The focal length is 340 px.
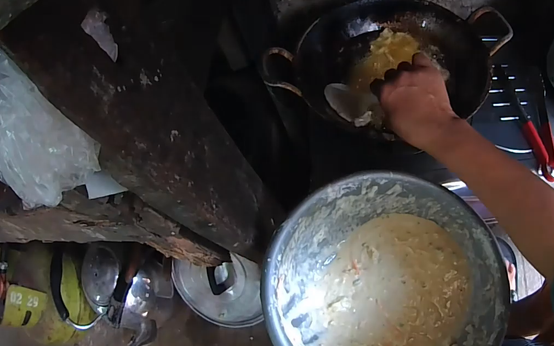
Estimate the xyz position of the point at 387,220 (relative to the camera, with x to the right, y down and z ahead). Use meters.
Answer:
(0.124, 0.054, 0.369)

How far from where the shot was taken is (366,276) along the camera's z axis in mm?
351

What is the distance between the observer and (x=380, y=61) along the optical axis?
1.679ft

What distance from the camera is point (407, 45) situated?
51.7 cm

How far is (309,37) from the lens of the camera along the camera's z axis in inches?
19.24

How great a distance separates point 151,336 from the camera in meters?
0.60

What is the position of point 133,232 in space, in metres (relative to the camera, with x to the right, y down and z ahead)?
(-0.113, 0.044, 0.244)

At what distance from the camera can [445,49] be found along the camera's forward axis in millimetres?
489

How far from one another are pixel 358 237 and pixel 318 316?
10.1 centimetres

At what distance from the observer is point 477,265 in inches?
12.13

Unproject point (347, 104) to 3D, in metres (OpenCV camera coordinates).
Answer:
(0.100, -0.100, 0.475)

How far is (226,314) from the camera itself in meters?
0.62

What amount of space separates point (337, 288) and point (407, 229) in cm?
10.3

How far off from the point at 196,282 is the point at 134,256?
14.3 centimetres

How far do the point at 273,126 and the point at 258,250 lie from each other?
385 millimetres

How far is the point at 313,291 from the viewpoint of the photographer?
1.129 ft
